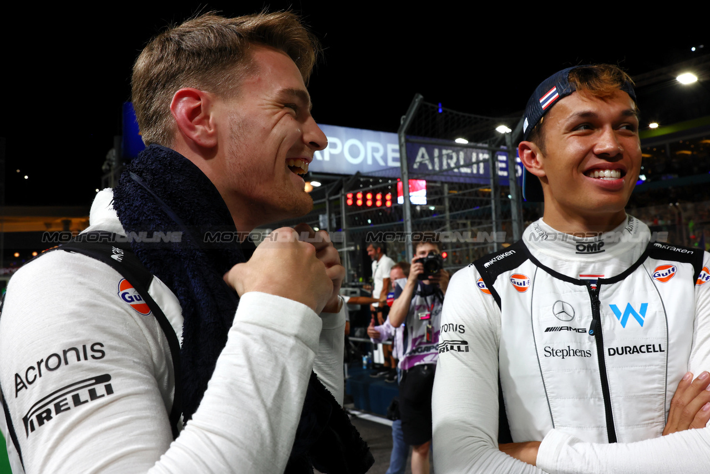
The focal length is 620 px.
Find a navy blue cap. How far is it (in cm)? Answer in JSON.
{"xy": [542, 108], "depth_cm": 95.1}
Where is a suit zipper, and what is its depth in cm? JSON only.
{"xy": [601, 359], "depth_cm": 83.8}
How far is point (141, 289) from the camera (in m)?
0.567
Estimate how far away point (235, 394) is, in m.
0.487
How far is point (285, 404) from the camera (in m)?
0.501
